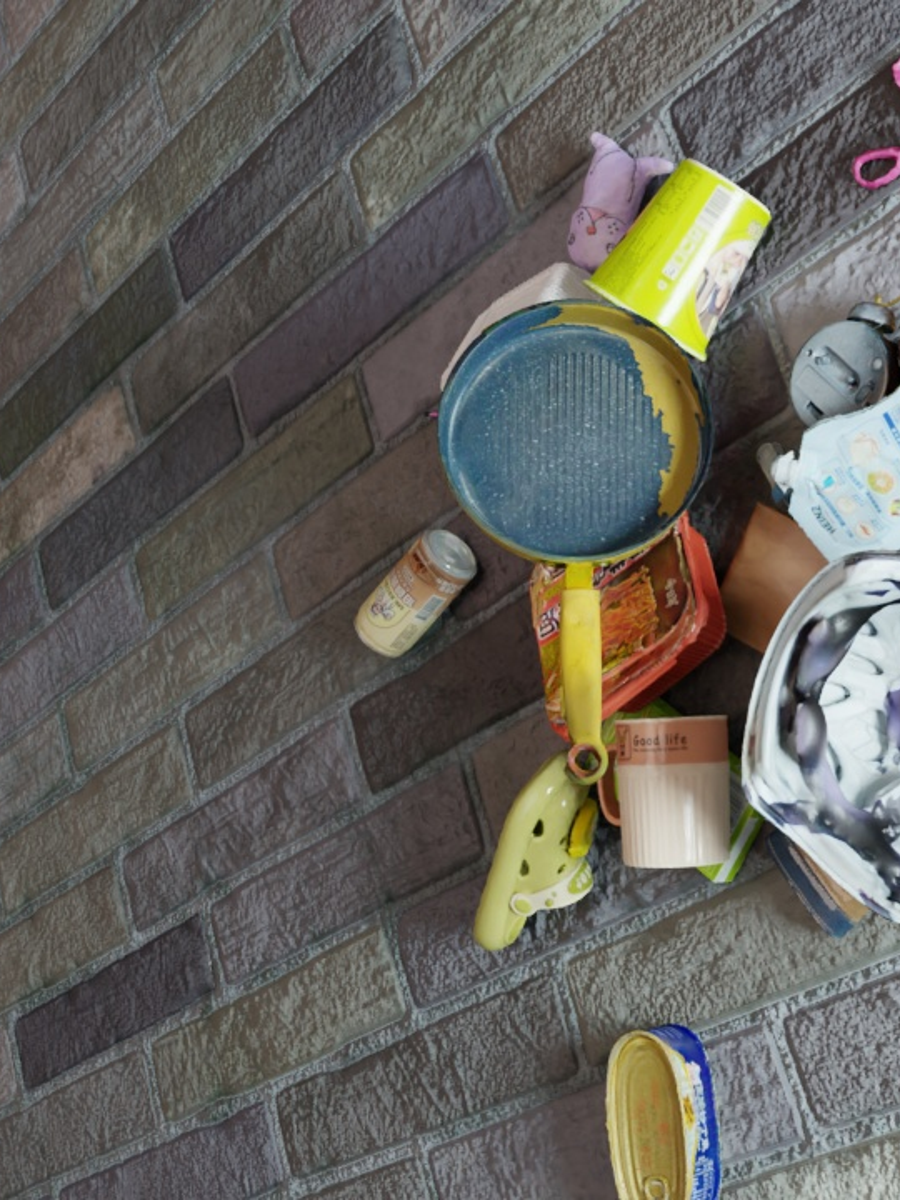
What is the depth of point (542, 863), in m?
1.187
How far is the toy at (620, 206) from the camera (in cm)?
125.3
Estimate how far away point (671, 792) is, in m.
1.083
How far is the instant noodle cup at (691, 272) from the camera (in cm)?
116.6
